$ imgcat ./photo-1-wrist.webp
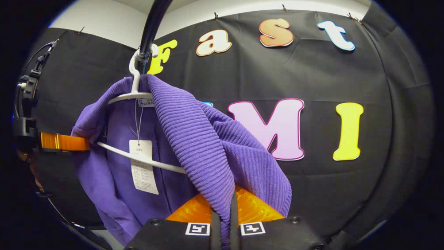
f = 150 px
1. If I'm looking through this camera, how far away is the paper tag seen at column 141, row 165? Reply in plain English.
Roughly 15.6 cm.
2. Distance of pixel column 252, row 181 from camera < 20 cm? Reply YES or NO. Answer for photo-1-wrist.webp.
YES
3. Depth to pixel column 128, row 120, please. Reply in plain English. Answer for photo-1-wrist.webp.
Around 16.6 cm.
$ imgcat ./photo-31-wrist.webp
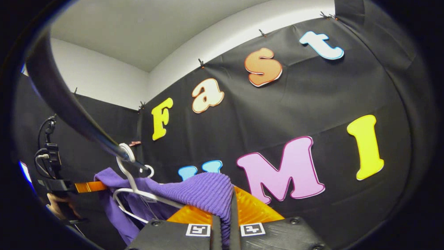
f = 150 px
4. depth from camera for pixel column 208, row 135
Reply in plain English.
Close to 71.3 cm.
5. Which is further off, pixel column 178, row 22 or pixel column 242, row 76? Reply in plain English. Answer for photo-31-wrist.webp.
Pixel column 178, row 22 is farther.
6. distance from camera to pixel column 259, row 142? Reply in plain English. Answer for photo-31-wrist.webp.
Roughly 56.4 cm from the viewpoint.
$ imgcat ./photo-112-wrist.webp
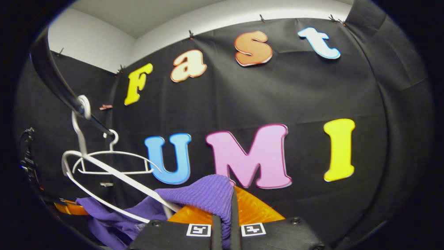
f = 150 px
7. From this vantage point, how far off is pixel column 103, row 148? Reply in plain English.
Estimated at 77.9 cm.
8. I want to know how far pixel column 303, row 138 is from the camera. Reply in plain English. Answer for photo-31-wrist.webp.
It's about 46.5 cm away.
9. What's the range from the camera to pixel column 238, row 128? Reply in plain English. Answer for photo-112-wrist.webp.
54.7 cm.
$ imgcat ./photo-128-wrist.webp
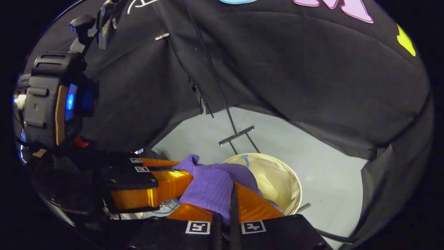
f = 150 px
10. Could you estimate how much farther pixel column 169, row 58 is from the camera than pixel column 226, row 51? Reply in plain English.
16.9 cm, approximately.
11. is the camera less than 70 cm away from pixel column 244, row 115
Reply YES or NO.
NO
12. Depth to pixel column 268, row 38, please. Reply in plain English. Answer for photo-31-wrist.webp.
I'd estimate 66.7 cm.
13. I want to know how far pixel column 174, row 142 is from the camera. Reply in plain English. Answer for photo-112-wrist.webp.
Estimated at 64.2 cm.
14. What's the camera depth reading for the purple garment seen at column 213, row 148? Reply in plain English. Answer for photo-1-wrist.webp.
10.6 cm.
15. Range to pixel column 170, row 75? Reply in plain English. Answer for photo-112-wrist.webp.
About 72.7 cm.
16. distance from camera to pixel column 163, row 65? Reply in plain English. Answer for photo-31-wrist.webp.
Estimated at 189.4 cm.
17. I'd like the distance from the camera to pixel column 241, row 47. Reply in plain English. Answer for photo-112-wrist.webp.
The camera is 60.6 cm from pixel column 241, row 47.
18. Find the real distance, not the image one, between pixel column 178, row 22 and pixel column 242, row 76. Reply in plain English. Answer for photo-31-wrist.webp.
They're about 164.6 cm apart.
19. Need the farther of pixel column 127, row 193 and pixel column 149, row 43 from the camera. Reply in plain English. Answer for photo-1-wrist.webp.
pixel column 127, row 193
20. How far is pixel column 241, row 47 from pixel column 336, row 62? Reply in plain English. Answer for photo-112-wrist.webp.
The distance is about 48.3 cm.
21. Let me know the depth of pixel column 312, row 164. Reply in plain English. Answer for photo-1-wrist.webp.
Estimated at 47.0 cm.
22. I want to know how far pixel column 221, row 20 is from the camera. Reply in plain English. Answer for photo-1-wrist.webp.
Depth: 68.5 cm.
